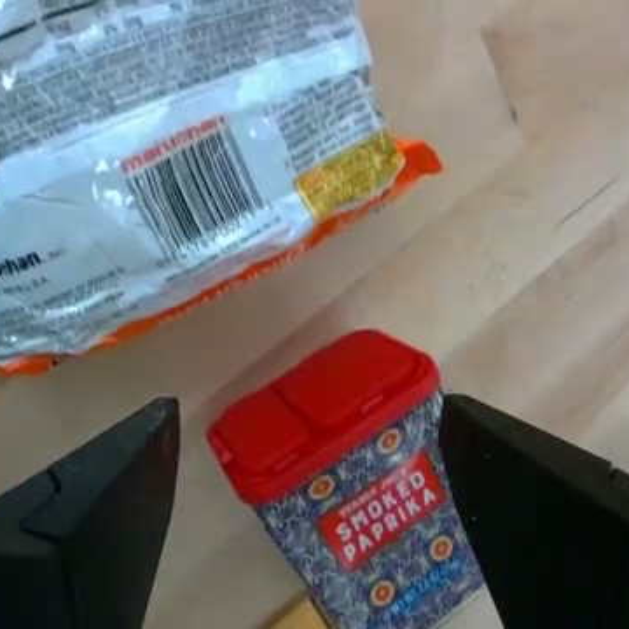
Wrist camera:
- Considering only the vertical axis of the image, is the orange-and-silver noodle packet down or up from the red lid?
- up
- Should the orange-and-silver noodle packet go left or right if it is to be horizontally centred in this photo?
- right
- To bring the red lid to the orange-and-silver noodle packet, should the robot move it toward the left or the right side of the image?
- left
